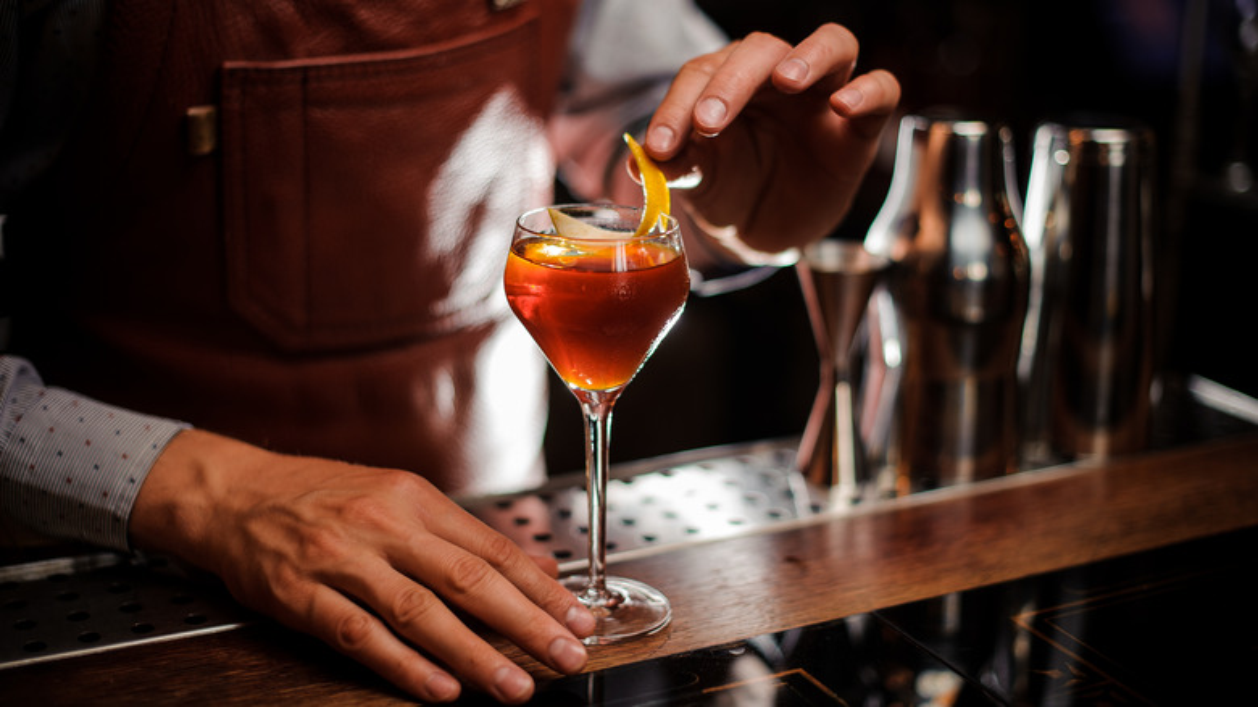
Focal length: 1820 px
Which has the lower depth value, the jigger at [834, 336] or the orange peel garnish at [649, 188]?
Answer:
orange peel garnish
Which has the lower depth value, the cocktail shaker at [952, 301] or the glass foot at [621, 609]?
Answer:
glass foot
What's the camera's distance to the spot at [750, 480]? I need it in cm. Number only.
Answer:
85.8
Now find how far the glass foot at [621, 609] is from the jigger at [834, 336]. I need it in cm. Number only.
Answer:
19.9
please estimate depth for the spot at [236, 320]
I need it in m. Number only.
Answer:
0.870
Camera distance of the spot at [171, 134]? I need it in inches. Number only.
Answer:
32.7
